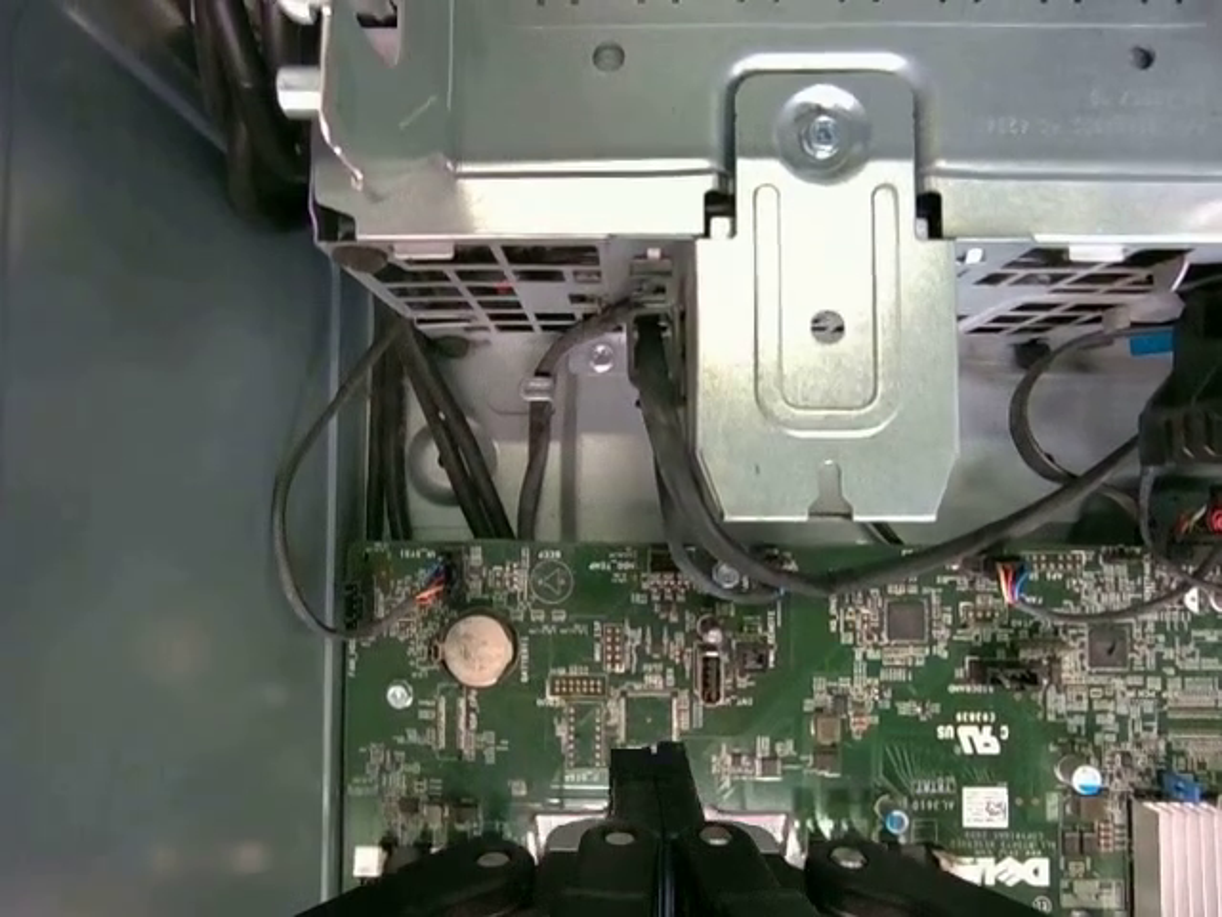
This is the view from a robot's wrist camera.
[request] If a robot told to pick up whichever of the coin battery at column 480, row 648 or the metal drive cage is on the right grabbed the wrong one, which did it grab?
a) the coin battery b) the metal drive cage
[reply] a
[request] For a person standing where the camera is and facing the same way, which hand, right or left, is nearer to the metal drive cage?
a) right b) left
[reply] a
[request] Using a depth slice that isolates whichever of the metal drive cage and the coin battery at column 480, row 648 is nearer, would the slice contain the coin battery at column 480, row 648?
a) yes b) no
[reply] b
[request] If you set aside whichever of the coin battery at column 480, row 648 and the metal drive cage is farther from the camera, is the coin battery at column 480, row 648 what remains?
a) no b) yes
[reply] a
